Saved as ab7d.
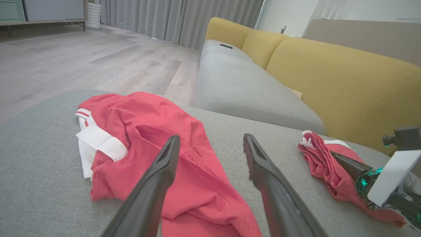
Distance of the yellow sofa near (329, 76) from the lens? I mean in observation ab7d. About 0.824 m
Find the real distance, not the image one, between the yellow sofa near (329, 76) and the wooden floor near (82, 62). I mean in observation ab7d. About 1.808 m
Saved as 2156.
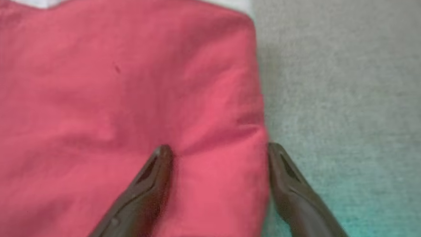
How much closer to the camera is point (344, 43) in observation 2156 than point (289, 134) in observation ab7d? 0.297 m
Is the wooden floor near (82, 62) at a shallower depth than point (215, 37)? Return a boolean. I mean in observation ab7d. True
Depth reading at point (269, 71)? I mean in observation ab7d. About 1.492 m
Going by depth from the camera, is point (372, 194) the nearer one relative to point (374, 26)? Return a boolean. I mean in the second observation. True
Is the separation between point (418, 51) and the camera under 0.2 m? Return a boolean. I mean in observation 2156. True
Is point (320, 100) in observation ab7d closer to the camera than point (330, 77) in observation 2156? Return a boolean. False
